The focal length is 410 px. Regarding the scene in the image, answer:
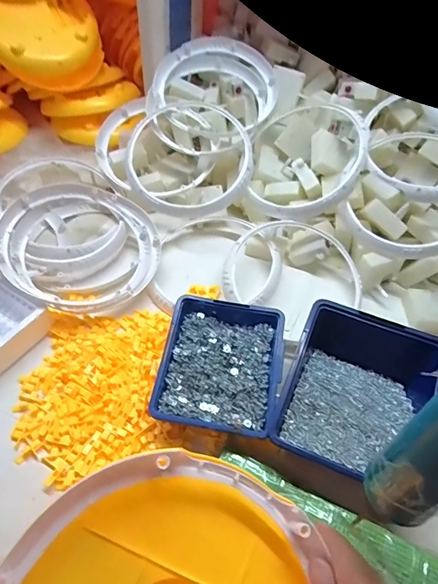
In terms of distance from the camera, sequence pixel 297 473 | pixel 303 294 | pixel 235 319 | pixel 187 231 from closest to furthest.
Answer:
pixel 297 473 < pixel 235 319 < pixel 303 294 < pixel 187 231

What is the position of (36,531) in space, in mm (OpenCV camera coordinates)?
(-89, 117, 199)

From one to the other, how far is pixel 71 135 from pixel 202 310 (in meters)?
0.483

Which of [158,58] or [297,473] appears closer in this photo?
[297,473]

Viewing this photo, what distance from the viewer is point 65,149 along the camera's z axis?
74.7 cm

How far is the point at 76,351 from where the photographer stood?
0.476 meters

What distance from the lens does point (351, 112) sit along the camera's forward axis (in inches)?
22.12

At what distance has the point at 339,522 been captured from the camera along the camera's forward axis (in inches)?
14.39

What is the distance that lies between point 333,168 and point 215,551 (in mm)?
497

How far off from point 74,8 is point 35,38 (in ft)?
0.307

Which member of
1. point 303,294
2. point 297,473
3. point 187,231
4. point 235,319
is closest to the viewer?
point 297,473

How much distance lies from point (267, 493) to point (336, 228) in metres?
0.414

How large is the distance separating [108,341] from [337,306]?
0.267 metres

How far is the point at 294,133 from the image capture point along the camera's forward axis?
616 mm

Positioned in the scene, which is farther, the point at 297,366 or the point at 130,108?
the point at 130,108

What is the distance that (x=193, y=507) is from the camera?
0.241m

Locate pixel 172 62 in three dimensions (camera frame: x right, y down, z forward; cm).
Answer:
(-7.3, -35.9, 63.9)

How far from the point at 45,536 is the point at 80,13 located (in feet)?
2.549

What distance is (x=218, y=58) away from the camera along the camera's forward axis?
65.6cm

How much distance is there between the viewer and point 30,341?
1.562 ft

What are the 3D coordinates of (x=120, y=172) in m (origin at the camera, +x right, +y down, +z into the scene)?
(-0.147, -0.178, 0.608)

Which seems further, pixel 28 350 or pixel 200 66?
pixel 200 66

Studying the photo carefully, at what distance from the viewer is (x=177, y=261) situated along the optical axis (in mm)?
590
